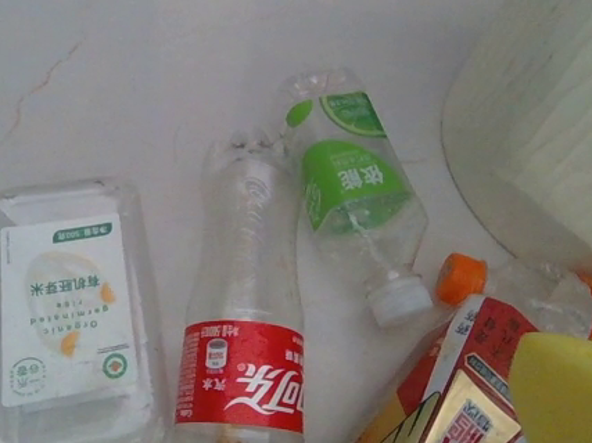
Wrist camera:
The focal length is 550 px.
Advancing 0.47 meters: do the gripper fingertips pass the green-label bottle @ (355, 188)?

Yes.

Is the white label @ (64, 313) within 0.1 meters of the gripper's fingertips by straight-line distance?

No.

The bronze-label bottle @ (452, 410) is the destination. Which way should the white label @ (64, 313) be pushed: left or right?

right

